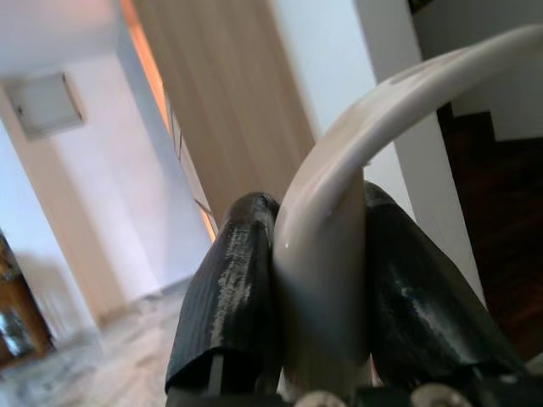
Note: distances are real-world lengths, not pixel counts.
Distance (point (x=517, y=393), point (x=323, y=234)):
0.06 metres.
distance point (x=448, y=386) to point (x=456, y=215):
0.90 metres.
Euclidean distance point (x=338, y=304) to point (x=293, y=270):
0.01 metres.
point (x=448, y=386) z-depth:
0.08 metres.
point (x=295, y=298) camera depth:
0.06 metres.
